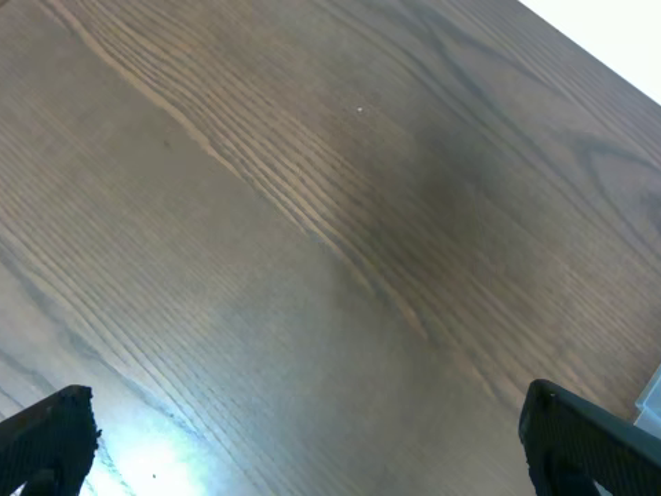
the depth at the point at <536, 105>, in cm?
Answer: It's about 46.4 centimeters away.
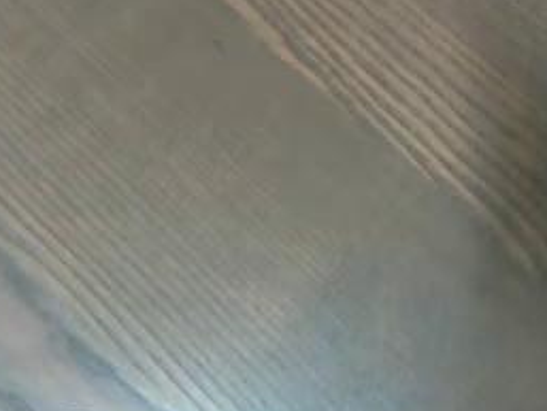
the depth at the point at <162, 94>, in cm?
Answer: It's about 42.2 centimeters away.
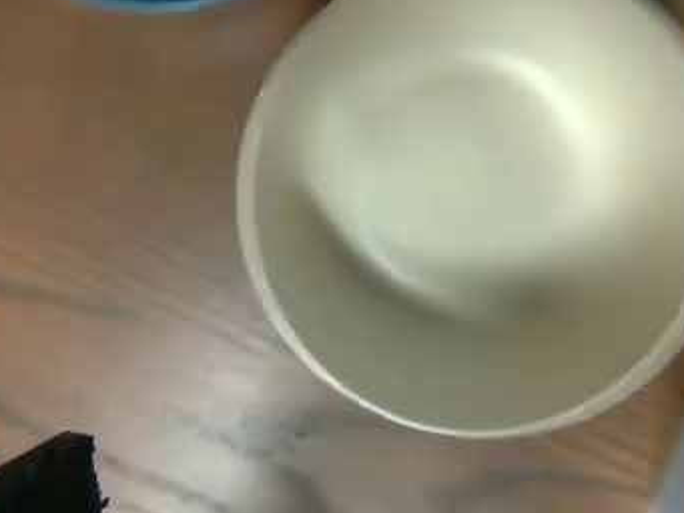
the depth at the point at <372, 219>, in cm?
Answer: It's about 28.4 centimeters away.
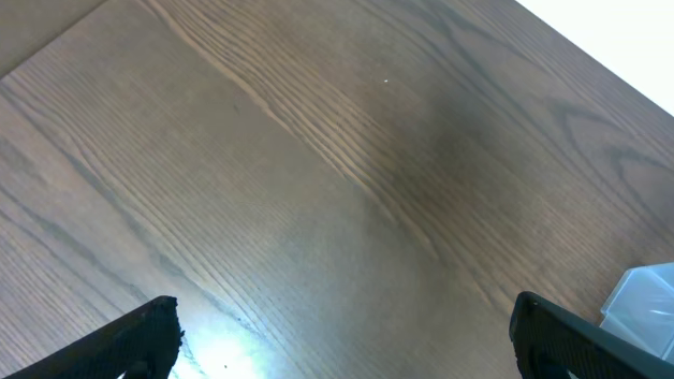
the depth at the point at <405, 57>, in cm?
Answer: It's about 44.2 centimeters away.
